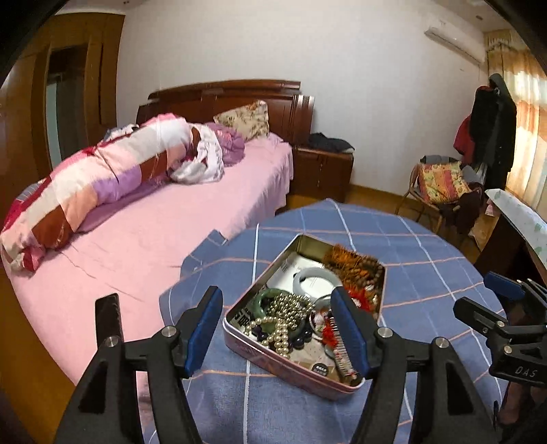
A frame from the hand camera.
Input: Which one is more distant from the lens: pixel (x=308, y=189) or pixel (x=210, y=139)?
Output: Pixel (x=308, y=189)
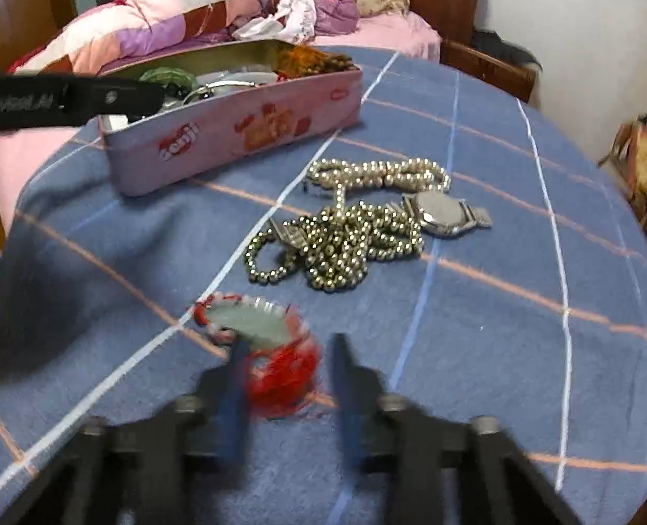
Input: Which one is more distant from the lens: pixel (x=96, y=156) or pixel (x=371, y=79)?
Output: Pixel (x=371, y=79)
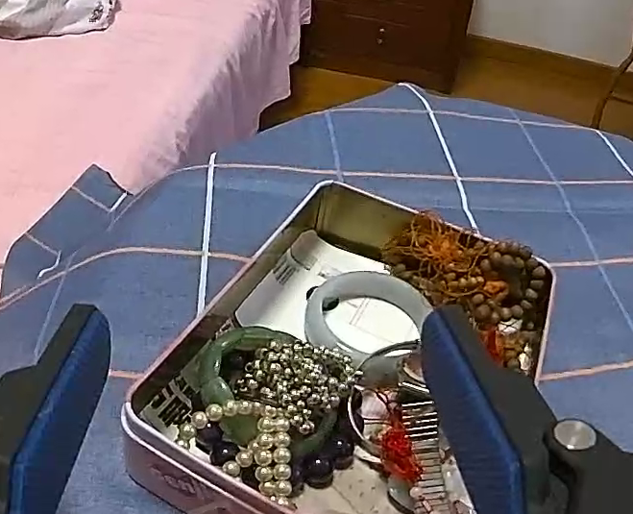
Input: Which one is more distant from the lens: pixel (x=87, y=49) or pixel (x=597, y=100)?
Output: Pixel (x=597, y=100)
